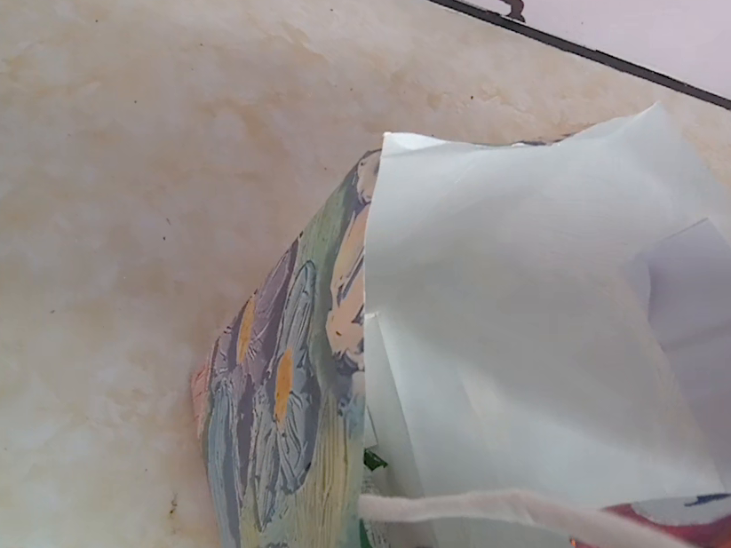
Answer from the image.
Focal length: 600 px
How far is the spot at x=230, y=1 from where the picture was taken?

Along the camera's viewing axis, the spot at x=230, y=1 is 48.8 centimeters out.

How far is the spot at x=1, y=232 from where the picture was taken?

Along the camera's viewing axis, the spot at x=1, y=232 is 35.5 centimeters out.

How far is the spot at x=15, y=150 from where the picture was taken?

Along the camera's viewing axis, the spot at x=15, y=150 is 37.5 centimeters out.

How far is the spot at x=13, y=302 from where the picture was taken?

Along the camera's viewing axis, the spot at x=13, y=302 is 34.5 centimeters out.

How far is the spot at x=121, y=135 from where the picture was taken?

Along the camera's viewing axis, the spot at x=121, y=135 is 40.8 centimeters out.

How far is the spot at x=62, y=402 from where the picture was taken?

Along the camera's viewing axis, the spot at x=62, y=402 is 33.7 centimeters out.

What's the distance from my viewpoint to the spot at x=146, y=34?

Looking through the camera, the spot at x=146, y=34 is about 44.5 centimeters away.

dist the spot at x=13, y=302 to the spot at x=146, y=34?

A string stretched from the spot at x=13, y=302 to the spot at x=146, y=34 would measure 21.5 centimeters.

